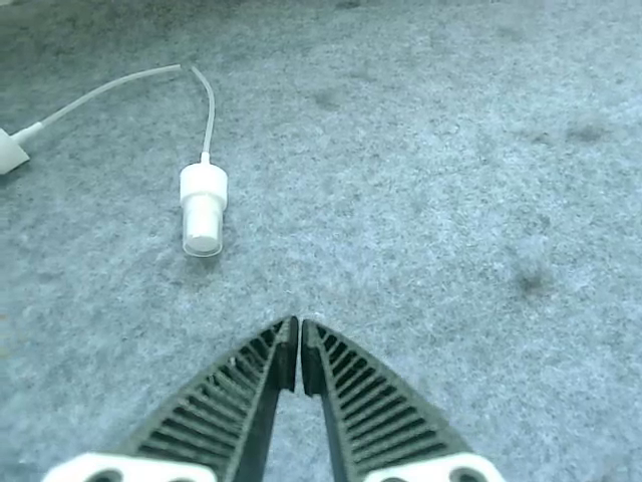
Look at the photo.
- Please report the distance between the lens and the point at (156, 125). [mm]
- 263 millimetres
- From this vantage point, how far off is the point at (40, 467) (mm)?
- 161 millimetres
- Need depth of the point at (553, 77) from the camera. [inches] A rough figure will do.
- 11 inches
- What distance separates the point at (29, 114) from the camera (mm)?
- 269 millimetres
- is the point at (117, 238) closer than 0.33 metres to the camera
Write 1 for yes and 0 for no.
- 1
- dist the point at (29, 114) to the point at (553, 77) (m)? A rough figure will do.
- 0.32 metres
